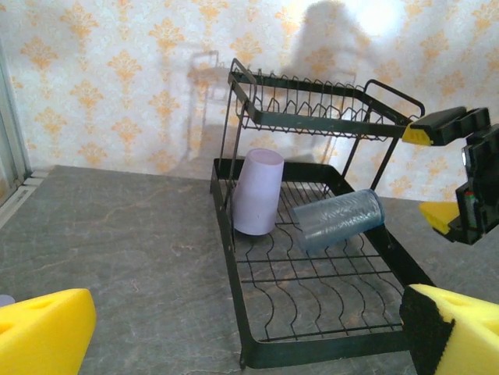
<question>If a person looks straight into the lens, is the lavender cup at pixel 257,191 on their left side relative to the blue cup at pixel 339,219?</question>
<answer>No</answer>
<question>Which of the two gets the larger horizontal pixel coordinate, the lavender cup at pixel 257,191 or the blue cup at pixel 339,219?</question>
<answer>The blue cup</answer>
